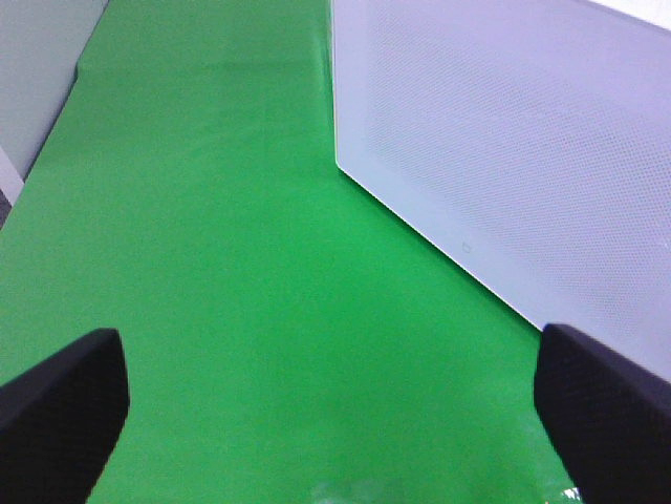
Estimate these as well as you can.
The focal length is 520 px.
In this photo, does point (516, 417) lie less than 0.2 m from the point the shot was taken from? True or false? False.
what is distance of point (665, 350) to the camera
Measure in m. 0.317 m.
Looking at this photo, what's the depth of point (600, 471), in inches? 3.8 in.
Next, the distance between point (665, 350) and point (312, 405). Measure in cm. 23.4 cm.
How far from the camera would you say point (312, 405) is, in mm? 385 mm.
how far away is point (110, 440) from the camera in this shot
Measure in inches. 4.4 in.
